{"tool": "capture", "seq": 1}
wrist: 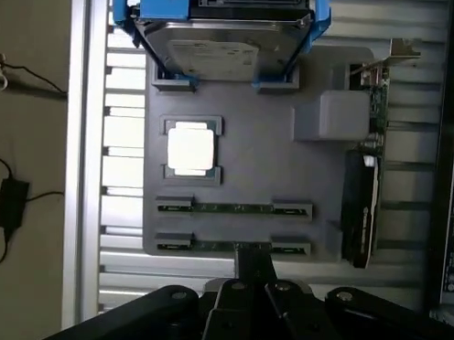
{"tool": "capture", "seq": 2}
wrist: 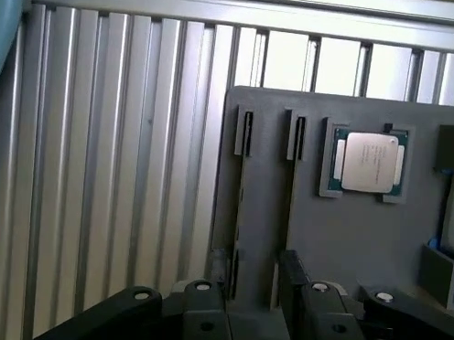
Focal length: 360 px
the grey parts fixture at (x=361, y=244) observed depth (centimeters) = 27.8
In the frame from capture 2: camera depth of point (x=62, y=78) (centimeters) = 27.0
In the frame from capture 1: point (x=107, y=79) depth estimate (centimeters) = 35.0
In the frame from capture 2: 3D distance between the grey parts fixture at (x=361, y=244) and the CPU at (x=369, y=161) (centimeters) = 6.6
